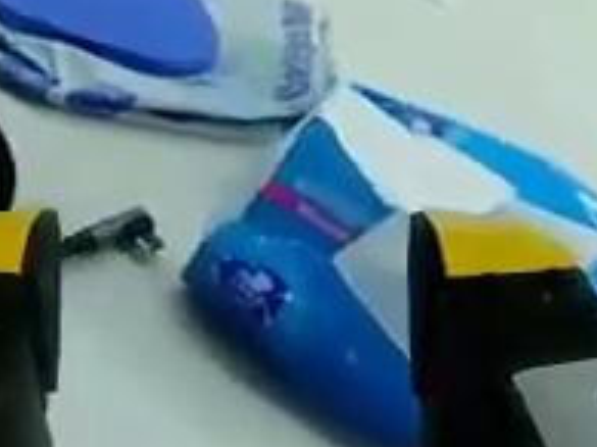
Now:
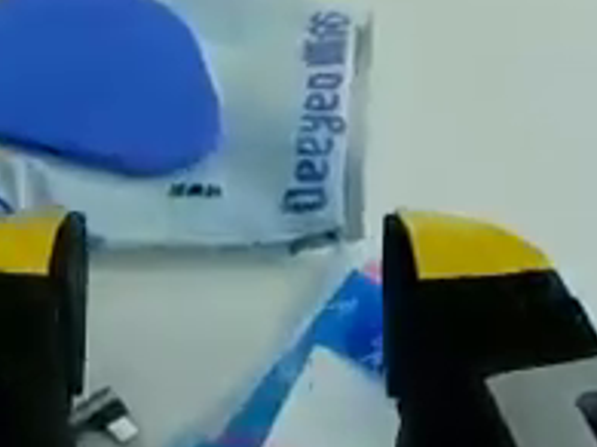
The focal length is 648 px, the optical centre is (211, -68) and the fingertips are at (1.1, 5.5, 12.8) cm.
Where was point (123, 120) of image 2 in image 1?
[144, 35]
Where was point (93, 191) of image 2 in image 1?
[122, 73]
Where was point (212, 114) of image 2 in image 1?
[214, 44]
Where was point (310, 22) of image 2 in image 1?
[285, 4]
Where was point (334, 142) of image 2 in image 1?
[312, 58]
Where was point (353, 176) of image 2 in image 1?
[330, 78]
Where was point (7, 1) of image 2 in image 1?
out of view
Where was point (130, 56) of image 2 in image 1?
out of view
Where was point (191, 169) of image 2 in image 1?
[198, 74]
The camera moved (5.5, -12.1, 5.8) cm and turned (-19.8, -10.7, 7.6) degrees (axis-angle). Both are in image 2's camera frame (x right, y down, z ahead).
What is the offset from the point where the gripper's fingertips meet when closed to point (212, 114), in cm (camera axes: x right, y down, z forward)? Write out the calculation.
Same point in image 1: (214, 44)
Lens distortion: small
With the camera's turn undone = (214, 44) rotated by (19.8, 10.7, -7.6) degrees = (338, -192)
Disparity in y = -192 - 114 = -306 px
Pixels from centre = -192 - (-68) = -124 px
Depth = (focal length * move down - pixels from centre * move ahead) / disparity = (648 * (-12.1) - (-124) * 5.8) / (-306) = (-7840.8 - (-719.2)) / (-306) = -7121.6 / (-306) = 23.3 cm
Right of the camera ≈ 0.0 cm
Down from the camera ≈ 6.8 cm
Offset = (right, down, depth) - fingertips = (0.0, 6.8, 23.3) - (1.1, 5.5, 12.8) = (-1.1, 1.3, 10.5) cm
Would closing now pinch that exact spot? no
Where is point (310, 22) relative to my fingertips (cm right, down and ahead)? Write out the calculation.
Same point in image 1: (285, 4)
Lens distortion: small
With the camera's turn undone = (285, 4) rotated by (19.8, 10.7, -7.6) degrees = (410, -245)
Disparity in y = -245 - 22 = -267 px
Pixels from centre = -245 - (-68) = -177 px
Depth = (focal length * move down - pixels from centre * move ahead) / disparity = (648 * (-12.1) - (-177) * 5.8) / (-267) = (-7840.8 - (-1026.6)) / (-267) = -6814.2 / (-267) = 25.5 cm
Right of the camera = (x - centre x) * depth / focal length = (310 - 211) * 25.5 / 648 = 3.9 cm
Down from the camera = (y - centre y) * depth / focal length = (22 - (-68)) * 25.5 / 648 = 3.5 cm
Offset = (right, down, depth) - fingertips = (3.9, 3.5, 25.5) - (1.1, 5.5, 12.8) = (2.8, -2.0, 12.7) cm
Would closing now pinch that exact spot? no
